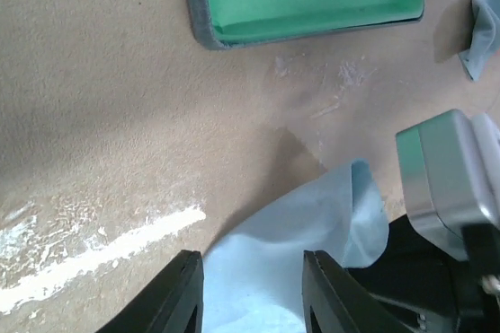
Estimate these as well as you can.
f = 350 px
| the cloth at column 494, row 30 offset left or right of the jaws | Right by 19.7 cm |
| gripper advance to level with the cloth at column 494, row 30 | 22.6 cm |
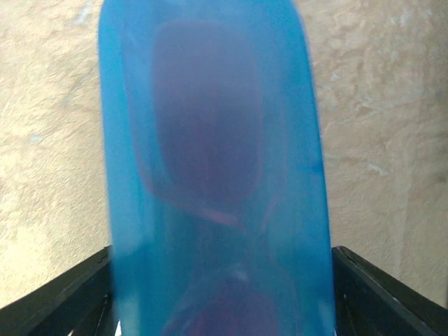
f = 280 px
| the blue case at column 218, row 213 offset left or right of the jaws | Left by 0.3 cm |
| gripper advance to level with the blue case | 1.1 cm |
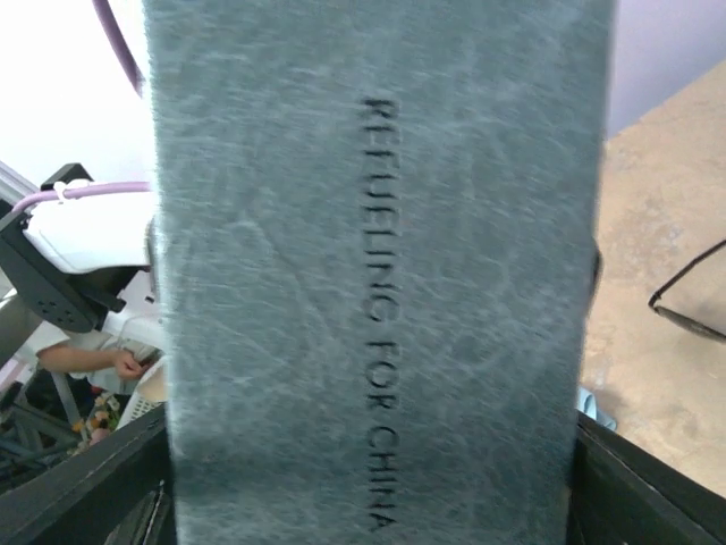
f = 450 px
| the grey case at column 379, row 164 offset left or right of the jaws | Right by 0.2 cm |
